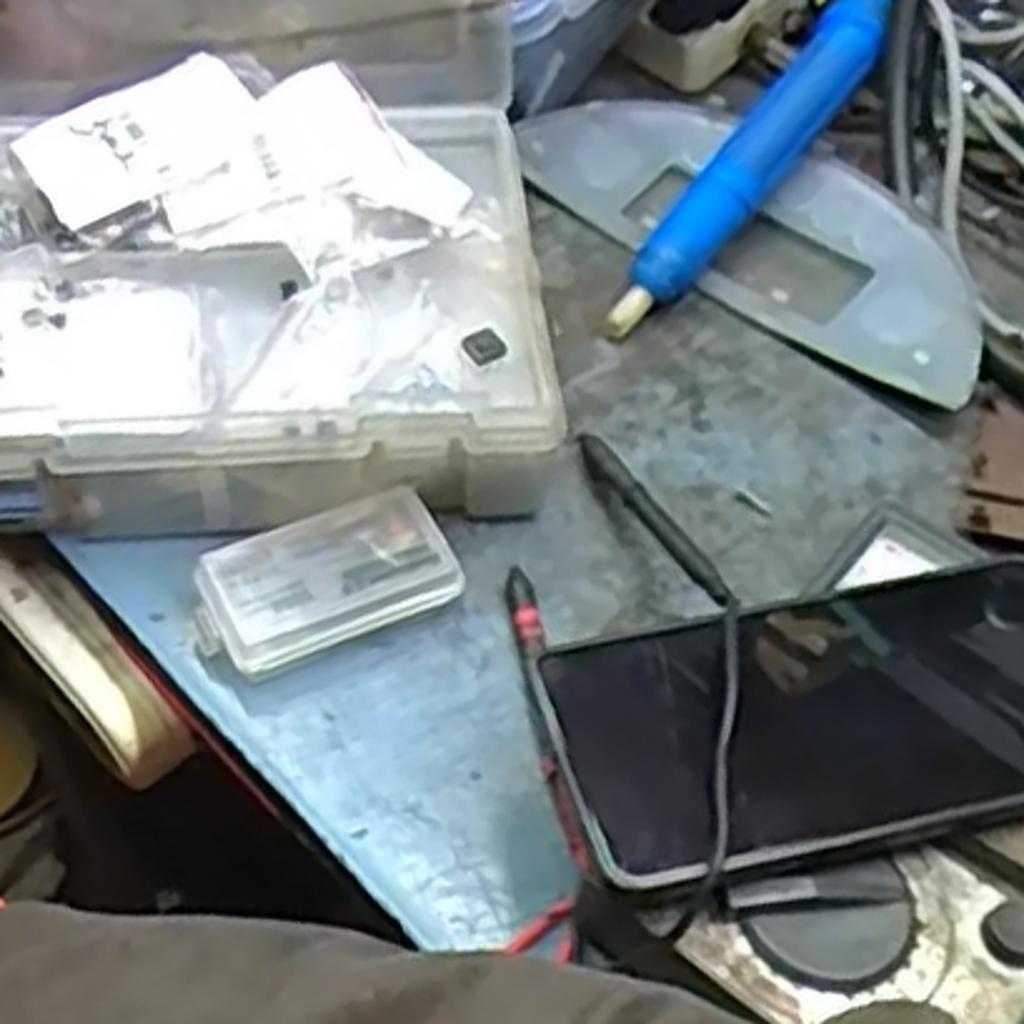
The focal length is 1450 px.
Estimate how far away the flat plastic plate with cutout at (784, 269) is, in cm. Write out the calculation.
Edge pixels: (519, 124), (981, 354)
Real size ≈ 21.0 cm
Size in the image = √((981 − 519)² + (354 − 124)²) = 516 px
Depth = focal length × real size / size in the image = 1450 × 21.0 / 516 = 59.0 cm
